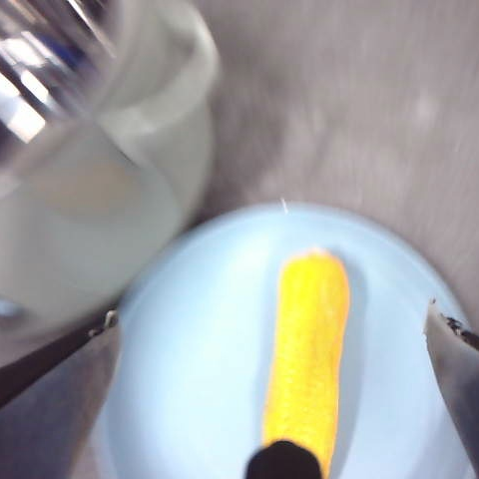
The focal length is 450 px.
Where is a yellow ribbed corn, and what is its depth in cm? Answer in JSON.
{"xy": [302, 398], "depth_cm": 22.0}
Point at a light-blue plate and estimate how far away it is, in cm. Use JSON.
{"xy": [181, 418], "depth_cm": 25.3}
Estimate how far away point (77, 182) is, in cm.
20.1
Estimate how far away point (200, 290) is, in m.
0.280
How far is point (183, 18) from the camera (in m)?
0.221
